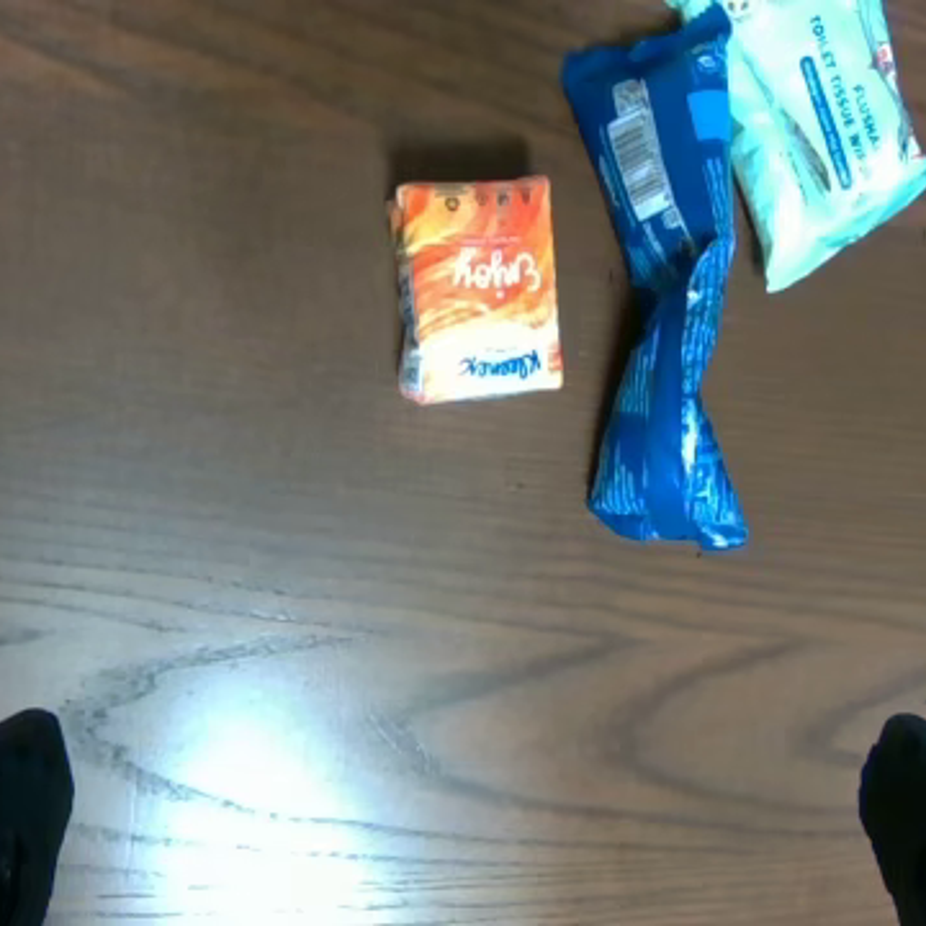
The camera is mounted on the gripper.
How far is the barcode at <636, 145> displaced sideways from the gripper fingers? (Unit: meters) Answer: My estimate is 0.061m right.
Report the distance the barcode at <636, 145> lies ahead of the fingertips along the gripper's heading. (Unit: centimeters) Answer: The barcode at <636, 145>: 24.0cm.
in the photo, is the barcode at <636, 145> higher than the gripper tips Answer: Yes.
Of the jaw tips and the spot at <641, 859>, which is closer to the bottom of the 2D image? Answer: The spot at <641, 859> is closer to the bottom edge than the jaw tips.
